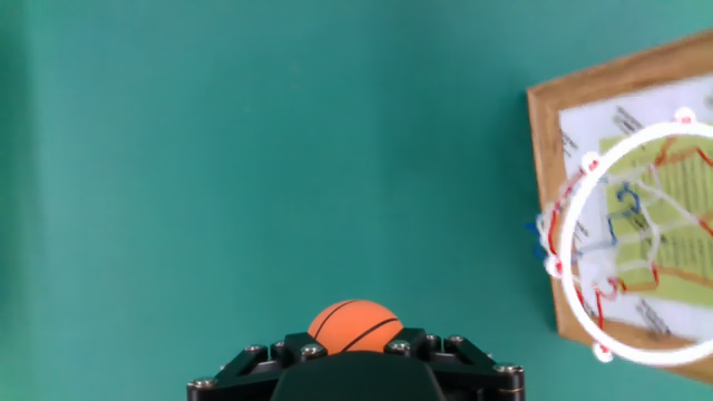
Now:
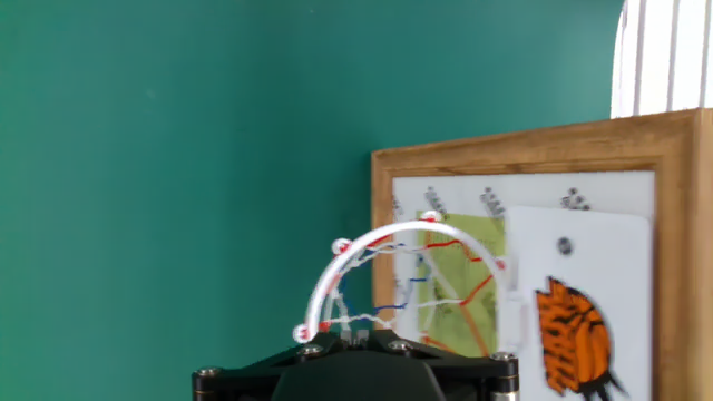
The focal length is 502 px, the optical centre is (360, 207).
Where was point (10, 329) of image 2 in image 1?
[169, 354]
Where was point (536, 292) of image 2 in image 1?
out of view
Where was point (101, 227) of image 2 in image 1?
[233, 228]
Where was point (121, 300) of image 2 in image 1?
[271, 295]
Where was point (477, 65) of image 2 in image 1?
out of view
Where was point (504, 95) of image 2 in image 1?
out of view
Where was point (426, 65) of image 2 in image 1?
out of view
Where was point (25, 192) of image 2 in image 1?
[149, 212]
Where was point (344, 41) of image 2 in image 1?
out of view
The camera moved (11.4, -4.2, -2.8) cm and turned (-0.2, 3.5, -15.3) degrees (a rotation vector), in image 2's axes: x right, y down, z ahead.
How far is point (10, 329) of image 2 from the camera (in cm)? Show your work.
Match in image 1: (169, 354)
Lens distortion: small
Corrected for the turn = (169, 354) rotated by (0.2, -3.5, 15.3) degrees = (100, 295)
Parallax in x = 100 - 10 = 90 px
Pixels from centre = 100 - 360 = -260 px
Depth = (focal length * move right - pixels from centre * move ahead) / parallax = (502 * 11.4 - (-260) * (-2.8)) / 90 = (5722.8 - 728) / 90 = 4994.8 / 90 = 55.5 cm
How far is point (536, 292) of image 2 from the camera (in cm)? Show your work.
Match in image 1: out of view, so can't triangulate
Depth by eye ~ 35.1 cm
